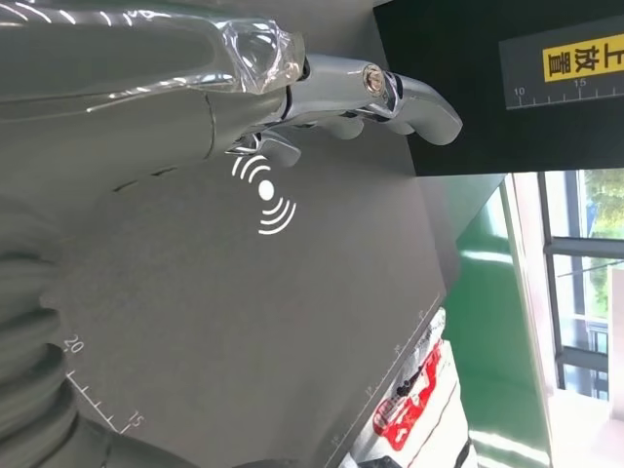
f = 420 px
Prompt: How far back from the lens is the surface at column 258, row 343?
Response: About 26 centimetres

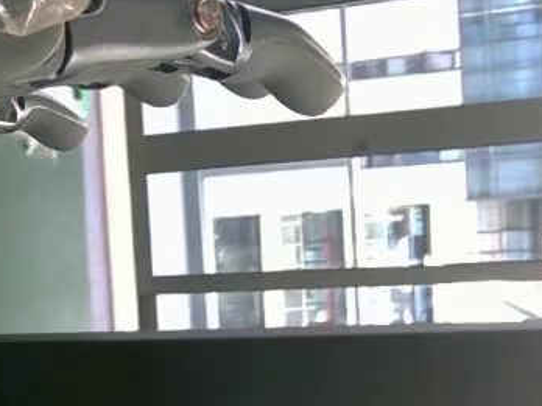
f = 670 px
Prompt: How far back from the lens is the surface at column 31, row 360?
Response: About 38 centimetres

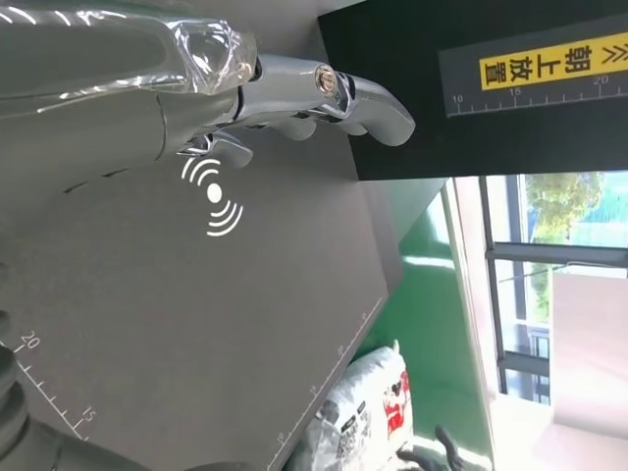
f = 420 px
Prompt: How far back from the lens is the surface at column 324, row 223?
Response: About 37 centimetres

